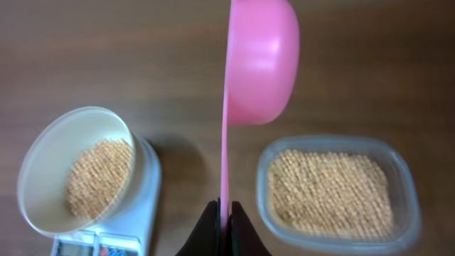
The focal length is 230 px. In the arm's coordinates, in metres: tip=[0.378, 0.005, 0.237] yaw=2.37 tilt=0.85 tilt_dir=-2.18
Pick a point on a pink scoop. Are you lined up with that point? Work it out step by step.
Pink scoop: pixel (263, 43)
Going straight down, the gripper lands at: (257, 223)
Error right in the image ≈ 0.020 m
Error up in the image ≈ 0.068 m
Image right, in the arm's axes = (cos(yaw), sin(yaw)) = (cos(2.37), sin(2.37)) = (-0.717, 0.697)
Image up, in the arm's axes = (-sin(yaw), cos(yaw)) = (-0.697, -0.717)
Move = error right × image right + error up × image up = 0.020 × (-0.717, 0.697) + 0.068 × (-0.697, -0.717) = (-0.062, -0.035) m
Target = tip + move = (0.378, 0.005) + (-0.062, -0.035) = (0.316, -0.030) m
Length of the move = √((-0.062)² + (-0.035)²) = 0.071 m
Lined up (within 0.02 m)? 0.071 ≥ 0.02, so no
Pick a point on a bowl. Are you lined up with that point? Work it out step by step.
Bowl: pixel (367, 146)
Going straight down, the gripper lands at: (257, 223)
Error right in the image ≈ 0.133 m
Error up in the image ≈ 0.079 m
Image right, in the arm's axes = (cos(yaw), sin(yaw)) = (cos(2.37), sin(2.37)) = (-0.717, 0.697)
Image up, in the arm's axes = (-sin(yaw), cos(yaw)) = (-0.697, -0.717)
Move = error right × image right + error up × image up = 0.133 × (-0.717, 0.697) + 0.079 × (-0.697, -0.717) = (-0.150, 0.036) m
Target = tip + move = (0.378, 0.005) + (-0.150, 0.036) = (0.228, 0.041) m
Length of the move = √((-0.150)² + 0.036²) = 0.154 m
Lined up (within 0.02 m)? 0.154 ≥ 0.02, so no
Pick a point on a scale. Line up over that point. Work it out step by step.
Scale: pixel (117, 237)
Going straight down, the gripper lands at: (257, 223)
Error right in the image ≈ -0.202 m
Error up in the image ≈ -0.022 m
Image right, in the arm's axes = (cos(yaw), sin(yaw)) = (cos(2.37), sin(2.37)) = (-0.717, 0.697)
Image up, in the arm's axes = (-sin(yaw), cos(yaw)) = (-0.697, -0.717)
Move = error right × image right + error up × image up = -0.202 × (-0.717, 0.697) + (-0.022) × (-0.697, -0.717) = (0.160, -0.125) m
Target = tip + move = (0.378, 0.005) + (0.160, -0.125) = (0.538, -0.120) m
Length of the move = √(0.160² + (-0.125)²) = 0.203 m
Lined up to begin with (within 0.02 m)? 0.203 ≥ 0.02, so no
